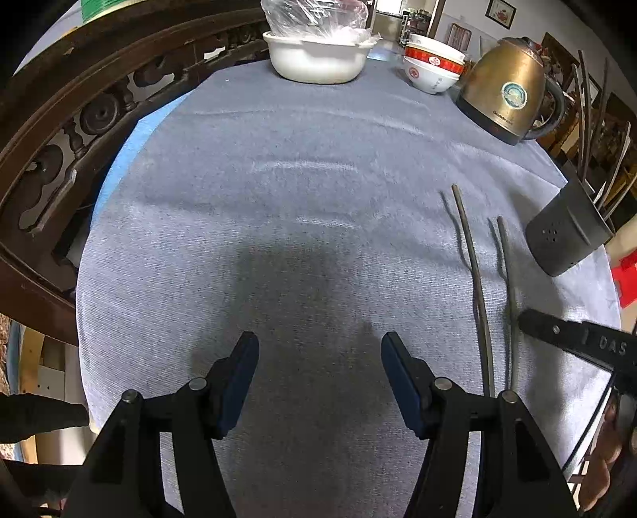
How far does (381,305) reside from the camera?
0.148 m

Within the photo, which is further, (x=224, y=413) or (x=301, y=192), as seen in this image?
(x=301, y=192)

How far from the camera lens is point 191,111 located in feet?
0.764

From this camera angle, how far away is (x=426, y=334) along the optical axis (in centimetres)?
14.2

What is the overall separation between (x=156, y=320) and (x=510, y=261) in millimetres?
289

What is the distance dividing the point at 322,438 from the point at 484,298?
151 mm

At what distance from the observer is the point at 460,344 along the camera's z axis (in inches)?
5.53

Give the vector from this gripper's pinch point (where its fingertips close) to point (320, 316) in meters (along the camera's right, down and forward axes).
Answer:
(0.002, -0.010, 0.012)

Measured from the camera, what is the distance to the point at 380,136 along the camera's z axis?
9.09 inches

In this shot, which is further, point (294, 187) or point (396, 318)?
point (294, 187)

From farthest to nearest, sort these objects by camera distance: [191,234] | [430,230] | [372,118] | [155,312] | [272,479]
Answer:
1. [372,118]
2. [430,230]
3. [191,234]
4. [155,312]
5. [272,479]

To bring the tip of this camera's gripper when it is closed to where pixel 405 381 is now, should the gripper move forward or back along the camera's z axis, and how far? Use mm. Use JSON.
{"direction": "back", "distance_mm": 50}

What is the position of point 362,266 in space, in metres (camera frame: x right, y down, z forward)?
(0.029, -0.004, 0.159)

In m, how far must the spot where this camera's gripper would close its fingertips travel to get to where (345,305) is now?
0.028

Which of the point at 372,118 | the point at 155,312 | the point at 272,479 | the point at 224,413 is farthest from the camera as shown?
the point at 372,118

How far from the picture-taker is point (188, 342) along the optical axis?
0.416 ft

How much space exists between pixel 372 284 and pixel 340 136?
164 mm

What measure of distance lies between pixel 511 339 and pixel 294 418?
0.171m

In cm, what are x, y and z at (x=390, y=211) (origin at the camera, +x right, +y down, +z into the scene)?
(5.7, -4.9, 18.2)

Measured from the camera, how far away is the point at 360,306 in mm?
147

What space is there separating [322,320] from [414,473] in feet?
0.385

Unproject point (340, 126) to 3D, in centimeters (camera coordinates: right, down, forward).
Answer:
(2.5, -16.1, 23.2)

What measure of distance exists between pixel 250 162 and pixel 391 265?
14.7 centimetres

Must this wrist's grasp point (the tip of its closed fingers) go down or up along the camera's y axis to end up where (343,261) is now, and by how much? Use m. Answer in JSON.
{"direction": "up", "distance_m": 0.043}

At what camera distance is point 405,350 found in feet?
0.313

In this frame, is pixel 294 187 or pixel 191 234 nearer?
pixel 191 234

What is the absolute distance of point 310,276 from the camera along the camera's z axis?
15.2cm
